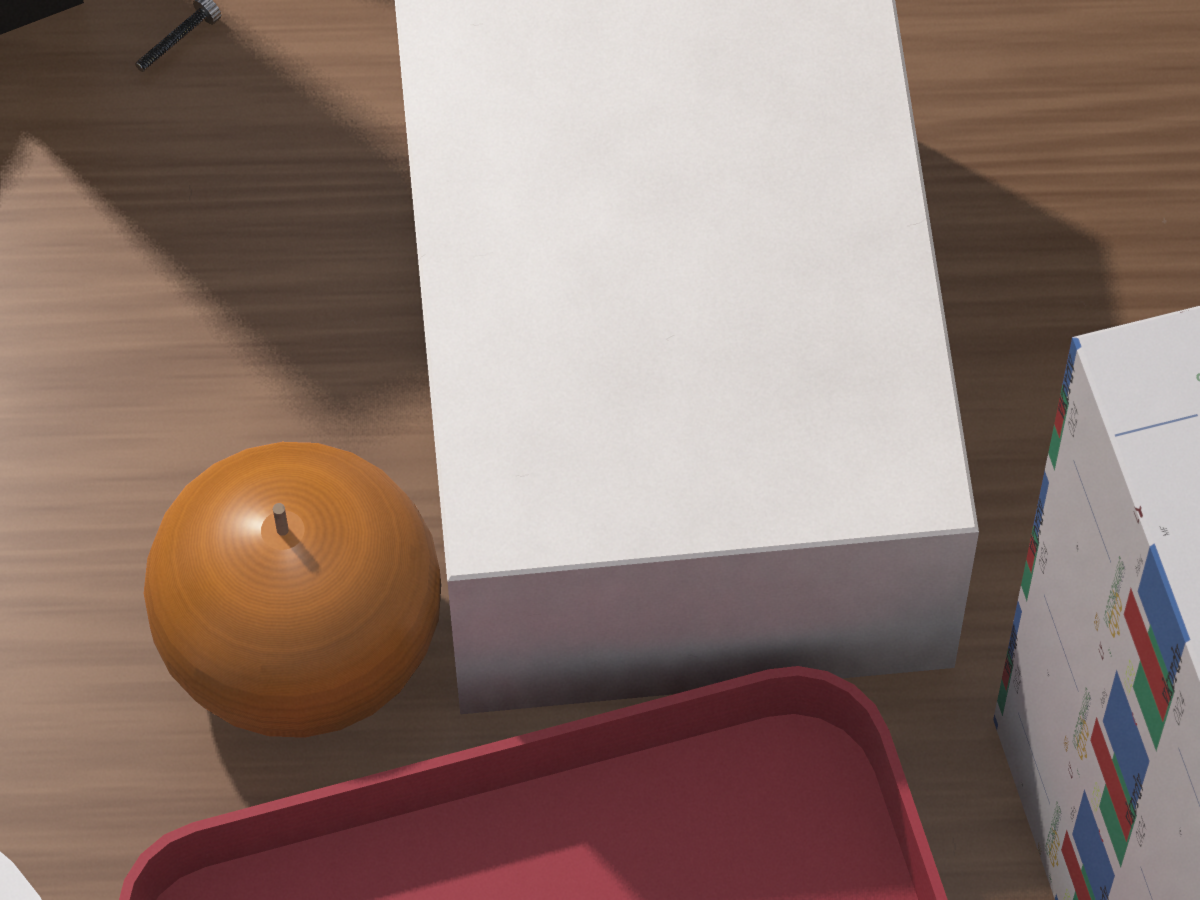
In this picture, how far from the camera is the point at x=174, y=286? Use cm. 91.5 cm
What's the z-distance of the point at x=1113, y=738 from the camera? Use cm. 75.4 cm
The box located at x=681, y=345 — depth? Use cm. 82.8 cm
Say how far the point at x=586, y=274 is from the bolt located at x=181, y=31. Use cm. 15.5 cm
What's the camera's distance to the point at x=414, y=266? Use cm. 91.7 cm
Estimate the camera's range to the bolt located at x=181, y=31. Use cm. 94.0 cm
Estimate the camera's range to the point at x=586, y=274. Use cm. 83.5 cm
